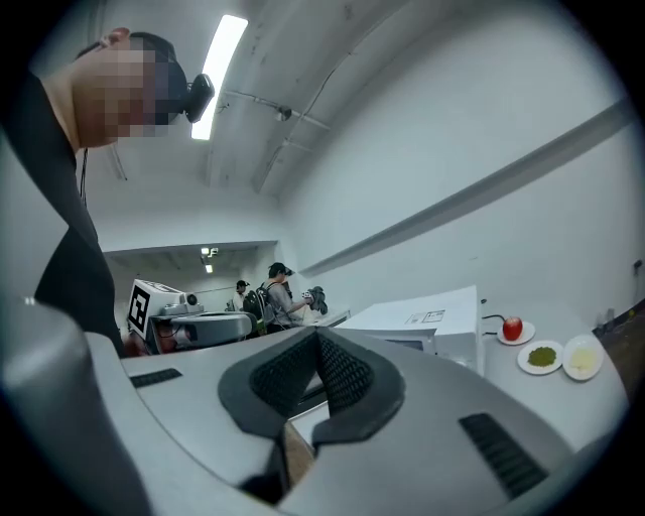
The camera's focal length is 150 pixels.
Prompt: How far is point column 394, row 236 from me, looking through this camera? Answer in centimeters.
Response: 144.7 cm

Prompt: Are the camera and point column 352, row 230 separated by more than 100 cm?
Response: yes

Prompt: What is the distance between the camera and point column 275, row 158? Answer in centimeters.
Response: 209.5 cm

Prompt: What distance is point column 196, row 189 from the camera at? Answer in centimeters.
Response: 206.4 cm

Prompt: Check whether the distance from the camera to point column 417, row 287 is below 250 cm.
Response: yes

